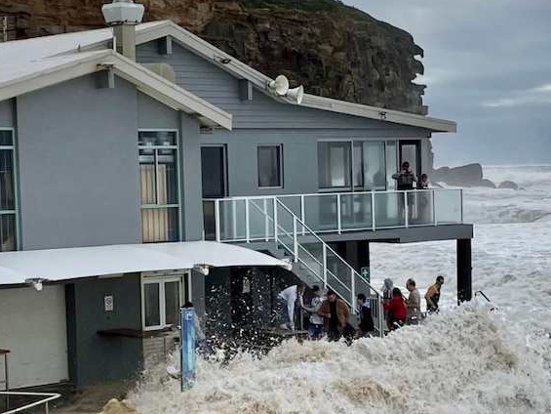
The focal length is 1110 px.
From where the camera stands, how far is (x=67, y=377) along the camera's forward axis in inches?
829

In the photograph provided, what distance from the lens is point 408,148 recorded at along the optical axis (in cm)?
3048

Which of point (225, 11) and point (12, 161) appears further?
point (225, 11)

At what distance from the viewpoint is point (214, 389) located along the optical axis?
59.5 feet

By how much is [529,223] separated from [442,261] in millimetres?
21550

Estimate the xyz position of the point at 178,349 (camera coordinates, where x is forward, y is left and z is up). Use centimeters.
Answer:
(2156, 186, -274)

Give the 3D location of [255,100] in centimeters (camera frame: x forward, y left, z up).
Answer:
(2708, 50, 260)

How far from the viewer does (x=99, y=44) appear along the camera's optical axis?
23.3 metres

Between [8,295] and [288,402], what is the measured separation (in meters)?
5.82

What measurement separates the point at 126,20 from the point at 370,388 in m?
9.22

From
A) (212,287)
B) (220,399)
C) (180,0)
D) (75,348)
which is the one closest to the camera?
(220,399)

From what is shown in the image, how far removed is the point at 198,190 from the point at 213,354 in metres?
3.30

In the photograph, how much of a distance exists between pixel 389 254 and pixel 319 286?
30289mm

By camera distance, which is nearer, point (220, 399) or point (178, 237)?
point (220, 399)

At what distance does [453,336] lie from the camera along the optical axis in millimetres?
22517

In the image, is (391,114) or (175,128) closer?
(175,128)

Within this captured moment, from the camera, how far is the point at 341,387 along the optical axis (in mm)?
19153

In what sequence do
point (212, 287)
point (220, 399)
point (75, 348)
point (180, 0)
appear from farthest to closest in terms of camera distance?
point (180, 0) > point (212, 287) > point (75, 348) > point (220, 399)

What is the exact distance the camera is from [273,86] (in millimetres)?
26812

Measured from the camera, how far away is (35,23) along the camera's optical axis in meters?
64.4

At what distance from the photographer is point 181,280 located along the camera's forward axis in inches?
887

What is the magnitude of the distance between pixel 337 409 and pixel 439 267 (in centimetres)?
3206

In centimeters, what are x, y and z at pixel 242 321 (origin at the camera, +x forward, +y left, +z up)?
(2700, 80, -277)
